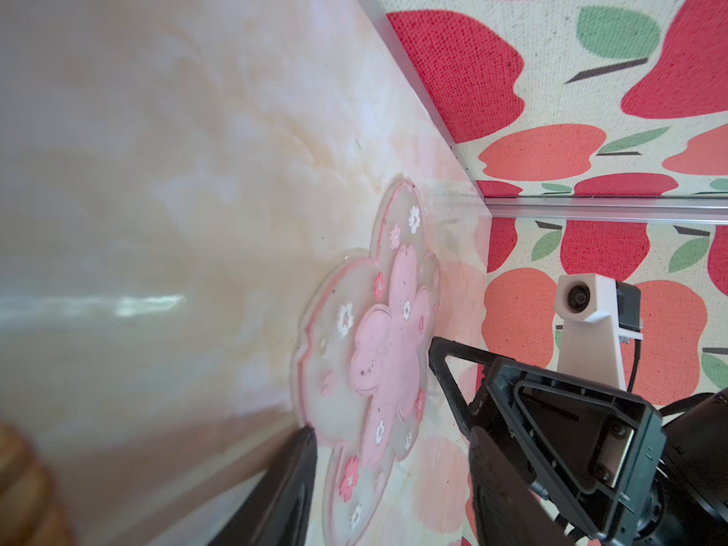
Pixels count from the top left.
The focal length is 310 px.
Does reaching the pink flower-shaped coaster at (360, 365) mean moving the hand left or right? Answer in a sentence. Relative to my fingers, the pink flower-shaped coaster at (360, 365) is on my left.
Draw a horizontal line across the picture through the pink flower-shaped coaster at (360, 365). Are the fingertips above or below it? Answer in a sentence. The fingertips appear below the pink flower-shaped coaster at (360, 365) in the picture.
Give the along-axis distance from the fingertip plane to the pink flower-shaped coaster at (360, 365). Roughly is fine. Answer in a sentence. Moving straight along its axis, the tool tip reaches the level of the pink flower-shaped coaster at (360, 365) after 35 millimeters.
